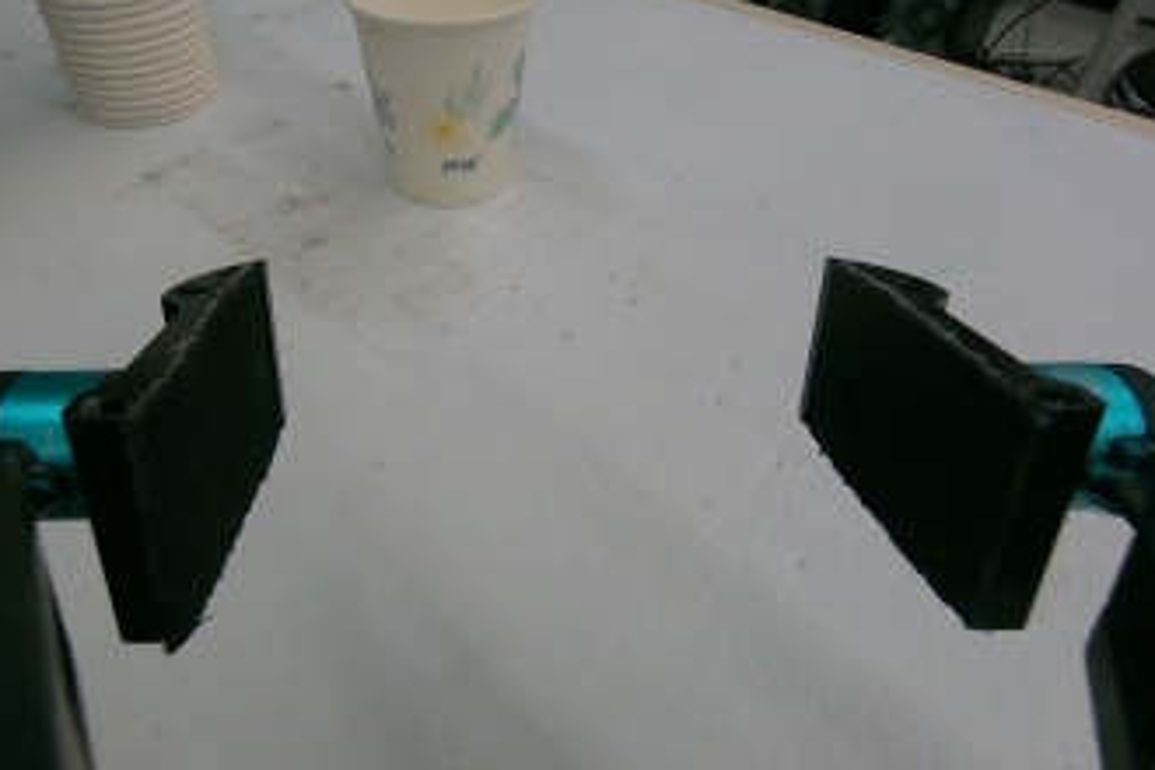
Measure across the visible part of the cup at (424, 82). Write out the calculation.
Real span: about 5.8 cm
Edge pixels: (369, 82), (519, 82)
Span in pixels = 519 - 369 = 150 px
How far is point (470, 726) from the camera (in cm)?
16.9
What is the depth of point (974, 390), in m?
0.08
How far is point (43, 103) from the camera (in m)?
0.39
